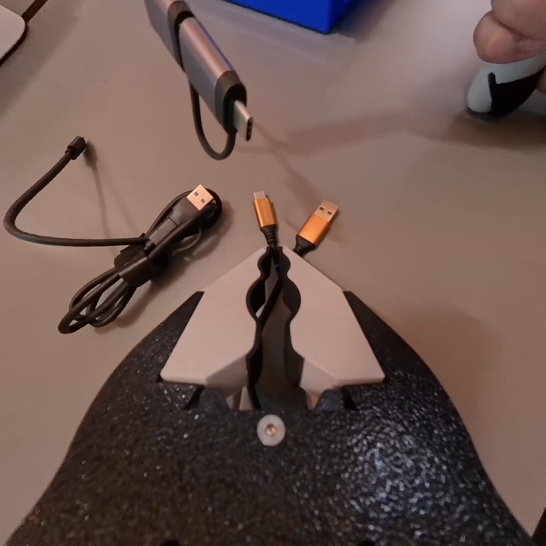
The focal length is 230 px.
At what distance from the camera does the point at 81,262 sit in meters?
0.18

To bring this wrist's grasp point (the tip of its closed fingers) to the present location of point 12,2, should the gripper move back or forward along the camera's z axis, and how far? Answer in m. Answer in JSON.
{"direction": "forward", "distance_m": 0.128}

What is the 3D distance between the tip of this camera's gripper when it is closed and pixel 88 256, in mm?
147

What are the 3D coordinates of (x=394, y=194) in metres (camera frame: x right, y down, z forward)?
(0.080, -0.052, 0.151)

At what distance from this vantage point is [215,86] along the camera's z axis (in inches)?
2.41

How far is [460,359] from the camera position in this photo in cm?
12.4

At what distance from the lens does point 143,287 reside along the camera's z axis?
0.17 meters

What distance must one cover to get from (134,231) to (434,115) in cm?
23.3

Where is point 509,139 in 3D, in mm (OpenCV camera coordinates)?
(150, -85, 146)

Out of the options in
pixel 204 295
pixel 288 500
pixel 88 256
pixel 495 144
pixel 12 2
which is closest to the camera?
pixel 288 500

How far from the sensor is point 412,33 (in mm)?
175

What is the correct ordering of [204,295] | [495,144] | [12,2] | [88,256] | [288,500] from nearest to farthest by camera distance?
[288,500] → [204,295] → [495,144] → [88,256] → [12,2]

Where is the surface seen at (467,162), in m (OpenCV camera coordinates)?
(0.125, -0.071, 0.147)

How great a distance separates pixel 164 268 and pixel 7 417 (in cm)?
14.9

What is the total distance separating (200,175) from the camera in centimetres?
17.9

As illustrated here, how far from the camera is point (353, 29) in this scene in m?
0.18

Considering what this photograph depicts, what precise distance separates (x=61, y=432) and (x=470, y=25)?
404 mm

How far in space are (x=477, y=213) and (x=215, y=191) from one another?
0.567ft

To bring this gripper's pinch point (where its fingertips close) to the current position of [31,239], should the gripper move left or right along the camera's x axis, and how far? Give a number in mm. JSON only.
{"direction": "left", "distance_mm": 132}

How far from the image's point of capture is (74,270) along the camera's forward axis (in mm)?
179

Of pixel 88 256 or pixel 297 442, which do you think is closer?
pixel 297 442

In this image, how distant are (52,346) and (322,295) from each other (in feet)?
0.66

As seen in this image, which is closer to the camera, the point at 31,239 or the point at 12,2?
the point at 31,239

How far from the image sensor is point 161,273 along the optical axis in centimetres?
16.6

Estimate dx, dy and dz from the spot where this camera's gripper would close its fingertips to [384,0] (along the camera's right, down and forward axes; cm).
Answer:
(9.0, -20.7, 3.4)

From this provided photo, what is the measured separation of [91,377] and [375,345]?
0.18 metres
